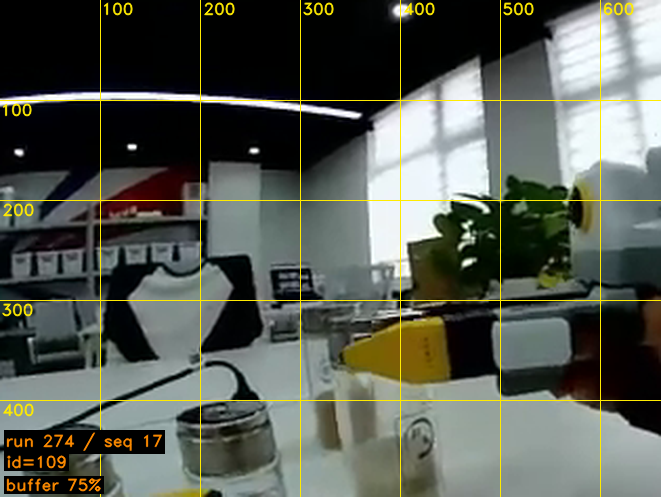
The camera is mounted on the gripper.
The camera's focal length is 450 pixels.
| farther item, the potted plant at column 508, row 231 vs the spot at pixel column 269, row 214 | The spot at pixel column 269, row 214 |
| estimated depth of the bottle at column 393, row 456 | 0.200 m |
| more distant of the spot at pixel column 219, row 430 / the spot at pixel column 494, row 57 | The spot at pixel column 494, row 57 |
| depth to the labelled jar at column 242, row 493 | 0.162 m |
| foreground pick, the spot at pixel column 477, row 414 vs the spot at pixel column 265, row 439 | The spot at pixel column 265, row 439 |
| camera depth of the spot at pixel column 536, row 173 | 2.692 m |
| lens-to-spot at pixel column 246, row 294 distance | 1.214 m |
